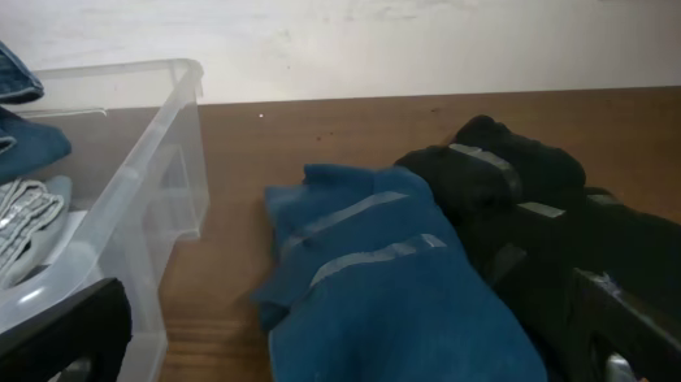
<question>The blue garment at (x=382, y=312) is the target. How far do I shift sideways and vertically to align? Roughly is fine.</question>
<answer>1 in right; 3 in down</answer>
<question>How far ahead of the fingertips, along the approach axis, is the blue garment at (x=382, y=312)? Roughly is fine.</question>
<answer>roughly 3 in</answer>
